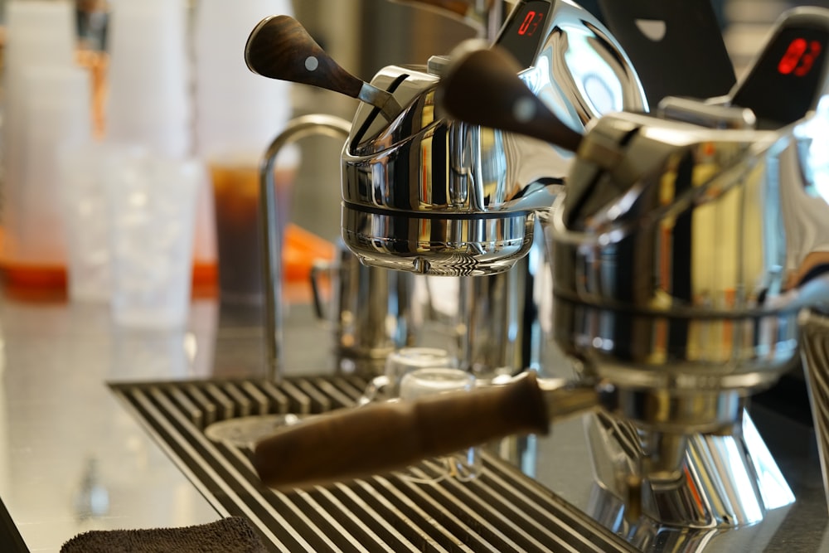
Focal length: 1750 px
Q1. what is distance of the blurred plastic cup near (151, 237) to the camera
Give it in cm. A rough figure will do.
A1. 124 cm

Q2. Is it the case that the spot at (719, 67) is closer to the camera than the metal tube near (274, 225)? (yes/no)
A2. yes

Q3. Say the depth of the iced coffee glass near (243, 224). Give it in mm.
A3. 1326 mm

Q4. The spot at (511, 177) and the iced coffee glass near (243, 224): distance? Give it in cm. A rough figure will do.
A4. 57 cm

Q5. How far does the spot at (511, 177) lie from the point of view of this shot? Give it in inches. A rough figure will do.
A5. 31 in

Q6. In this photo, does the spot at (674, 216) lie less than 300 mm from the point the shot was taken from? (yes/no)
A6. no

